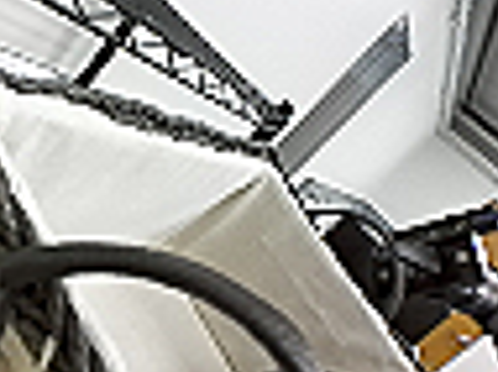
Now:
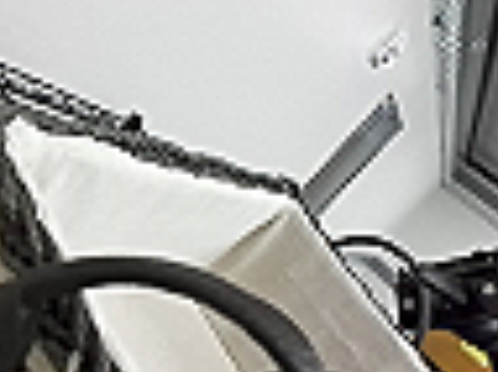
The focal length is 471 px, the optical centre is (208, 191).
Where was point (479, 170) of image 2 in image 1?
[474, 118]
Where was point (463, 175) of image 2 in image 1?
[458, 123]
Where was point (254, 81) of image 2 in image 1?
out of view
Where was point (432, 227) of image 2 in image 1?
[424, 175]
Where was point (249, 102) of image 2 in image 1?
out of view
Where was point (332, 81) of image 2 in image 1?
out of view
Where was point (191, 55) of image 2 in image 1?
out of view
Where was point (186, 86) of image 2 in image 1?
out of view
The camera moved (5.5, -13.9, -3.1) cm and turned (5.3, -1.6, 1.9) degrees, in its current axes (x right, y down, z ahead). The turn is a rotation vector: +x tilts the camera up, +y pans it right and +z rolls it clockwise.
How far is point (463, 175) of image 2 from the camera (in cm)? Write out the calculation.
Match in image 1: (458, 123)
Lens distortion: small
Corrected for the turn = (458, 123) rotated by (-5.3, 1.6, -1.9) degrees = (471, 158)
Parallax in y = 158 - 175 = -17 px
Pixels from centre = 158 - 191 = -33 px
Depth = (focal length * move down - pixels from centre * move ahead) / parallax = (471 * (-13.9) - (-33) * (-3.1)) / (-17) = (-6546.9 - 102.3) / (-17) = -6649.2 / (-17) = 391.1 cm
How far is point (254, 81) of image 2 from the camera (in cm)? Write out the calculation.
Match in image 1: out of view, so can't triangulate
Estimated depth ~ 108.5 cm
